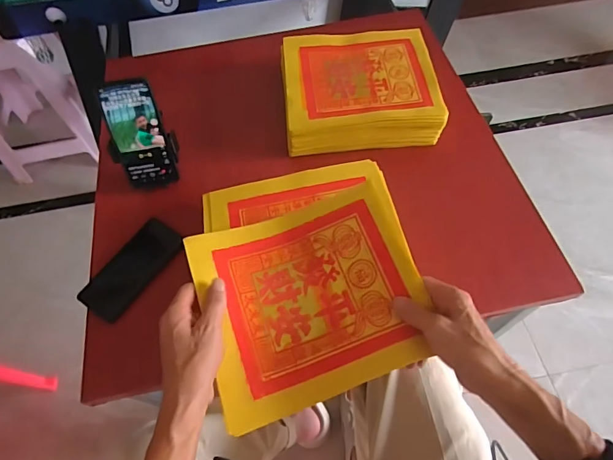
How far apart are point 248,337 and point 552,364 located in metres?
0.937

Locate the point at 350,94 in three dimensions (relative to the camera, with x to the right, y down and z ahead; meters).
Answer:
(0.076, -0.233, 0.700)

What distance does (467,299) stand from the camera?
432 mm

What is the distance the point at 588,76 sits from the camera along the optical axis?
1.556m

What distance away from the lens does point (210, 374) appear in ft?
1.352

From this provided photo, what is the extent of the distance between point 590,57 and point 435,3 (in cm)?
97.5

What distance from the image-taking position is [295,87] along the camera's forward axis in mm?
693

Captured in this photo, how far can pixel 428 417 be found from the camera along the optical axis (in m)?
0.526

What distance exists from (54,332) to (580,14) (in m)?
2.240

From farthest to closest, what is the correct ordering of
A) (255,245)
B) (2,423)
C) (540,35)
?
1. (540,35)
2. (2,423)
3. (255,245)

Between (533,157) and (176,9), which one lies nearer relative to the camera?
(176,9)

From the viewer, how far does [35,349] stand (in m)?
1.130

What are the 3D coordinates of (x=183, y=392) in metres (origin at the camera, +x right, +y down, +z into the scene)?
(-0.118, 0.156, 0.391)

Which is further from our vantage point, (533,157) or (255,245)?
(533,157)

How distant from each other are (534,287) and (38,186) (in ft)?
4.923

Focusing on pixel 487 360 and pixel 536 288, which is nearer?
pixel 487 360

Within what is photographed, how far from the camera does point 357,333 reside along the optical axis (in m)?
0.471

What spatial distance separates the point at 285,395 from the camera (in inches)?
17.87

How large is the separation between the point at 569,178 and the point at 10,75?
1.886 metres

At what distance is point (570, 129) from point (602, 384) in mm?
837

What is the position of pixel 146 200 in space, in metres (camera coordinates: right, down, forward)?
(-0.263, -0.049, 0.672)

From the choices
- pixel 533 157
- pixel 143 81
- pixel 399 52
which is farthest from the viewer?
pixel 533 157

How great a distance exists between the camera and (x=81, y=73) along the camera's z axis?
908 mm
